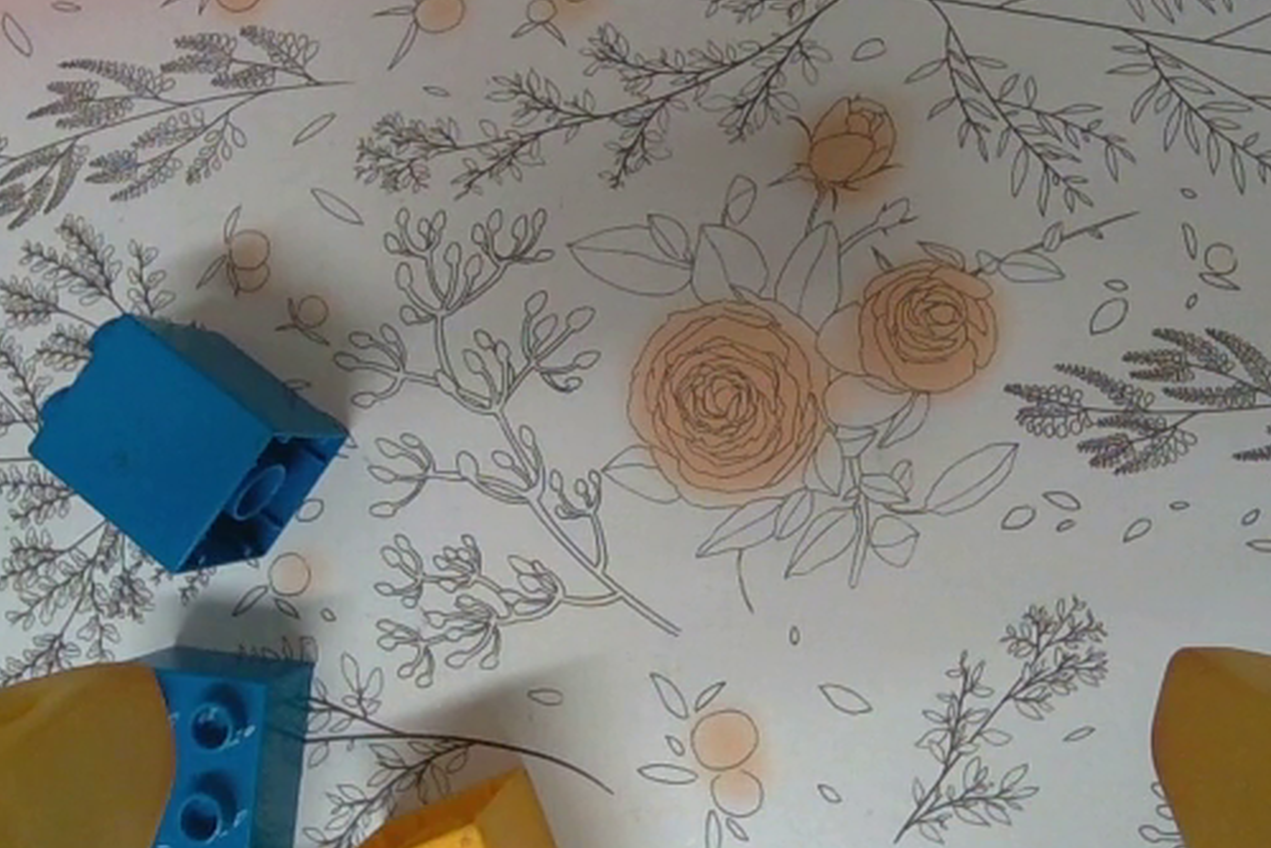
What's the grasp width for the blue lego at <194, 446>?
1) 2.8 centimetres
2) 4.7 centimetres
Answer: 2
